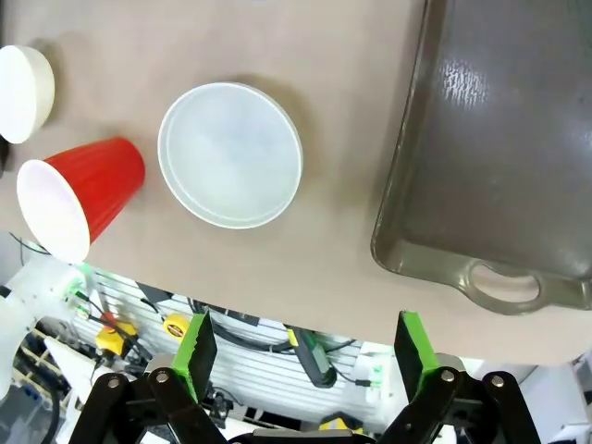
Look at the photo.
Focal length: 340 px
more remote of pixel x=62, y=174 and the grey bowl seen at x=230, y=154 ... the grey bowl seen at x=230, y=154
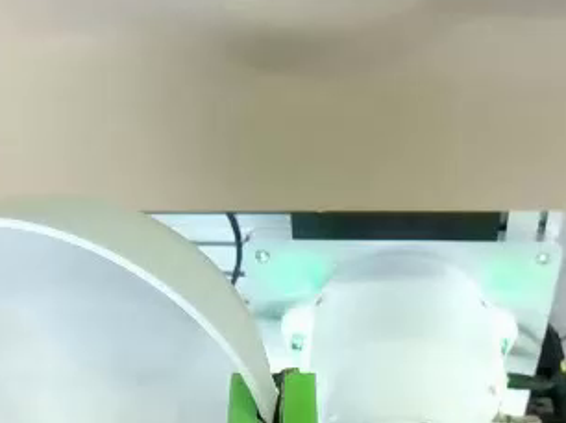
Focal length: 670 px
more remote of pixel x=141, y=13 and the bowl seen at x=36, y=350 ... pixel x=141, y=13
